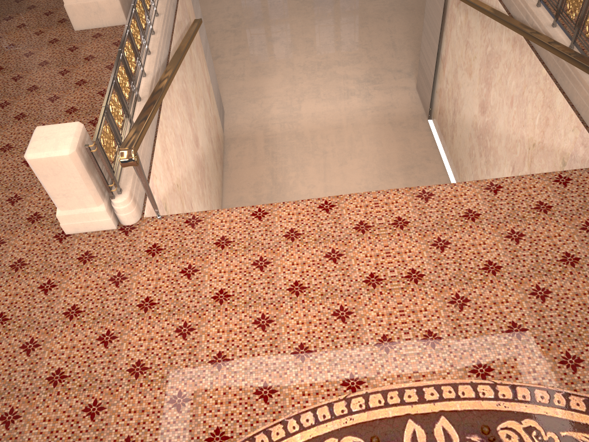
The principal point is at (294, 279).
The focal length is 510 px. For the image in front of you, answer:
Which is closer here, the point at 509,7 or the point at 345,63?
the point at 509,7

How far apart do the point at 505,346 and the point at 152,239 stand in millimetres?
2816

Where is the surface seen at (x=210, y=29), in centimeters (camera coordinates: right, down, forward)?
(-208, -617, 1251)

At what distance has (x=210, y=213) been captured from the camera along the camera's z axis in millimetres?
4331

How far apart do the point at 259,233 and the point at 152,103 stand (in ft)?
5.10

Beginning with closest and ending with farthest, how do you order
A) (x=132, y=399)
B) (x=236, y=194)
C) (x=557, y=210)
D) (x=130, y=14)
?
(x=132, y=399), (x=557, y=210), (x=130, y=14), (x=236, y=194)

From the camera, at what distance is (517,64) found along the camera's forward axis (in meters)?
5.77

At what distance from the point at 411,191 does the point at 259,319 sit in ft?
5.68

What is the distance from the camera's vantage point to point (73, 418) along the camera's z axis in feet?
10.8

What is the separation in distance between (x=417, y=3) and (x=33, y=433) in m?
12.8

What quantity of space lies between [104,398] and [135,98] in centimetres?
298

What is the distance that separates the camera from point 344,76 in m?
10.7

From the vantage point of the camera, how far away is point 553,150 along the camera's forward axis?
5.16 metres

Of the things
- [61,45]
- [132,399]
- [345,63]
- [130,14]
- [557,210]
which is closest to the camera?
[132,399]

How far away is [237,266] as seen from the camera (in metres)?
3.95

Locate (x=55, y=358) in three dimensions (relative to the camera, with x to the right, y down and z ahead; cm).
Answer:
(-169, 56, 359)

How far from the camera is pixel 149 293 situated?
3866mm

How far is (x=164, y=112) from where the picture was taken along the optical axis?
5.45 metres

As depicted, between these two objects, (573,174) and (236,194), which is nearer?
(573,174)

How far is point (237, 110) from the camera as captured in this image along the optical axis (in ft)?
33.9

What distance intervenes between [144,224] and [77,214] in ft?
1.74

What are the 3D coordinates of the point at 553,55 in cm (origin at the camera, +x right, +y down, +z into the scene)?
(258, -223, 506)

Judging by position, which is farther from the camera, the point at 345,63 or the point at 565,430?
the point at 345,63
